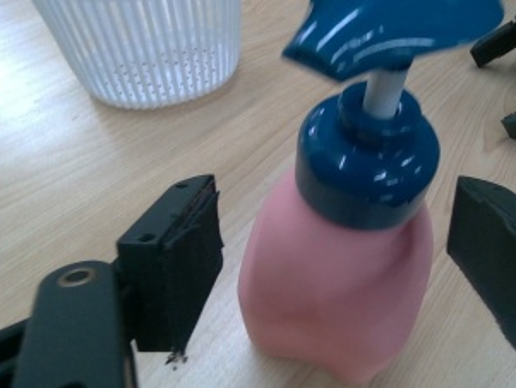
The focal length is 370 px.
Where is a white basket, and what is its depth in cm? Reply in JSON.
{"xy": [150, 48], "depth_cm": 23.8}
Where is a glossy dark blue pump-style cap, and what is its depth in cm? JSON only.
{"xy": [369, 155], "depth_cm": 9.0}
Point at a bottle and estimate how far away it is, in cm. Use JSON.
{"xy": [335, 270], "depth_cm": 10.9}
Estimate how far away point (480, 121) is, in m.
0.30
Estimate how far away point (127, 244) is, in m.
0.07
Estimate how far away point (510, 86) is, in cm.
33.4
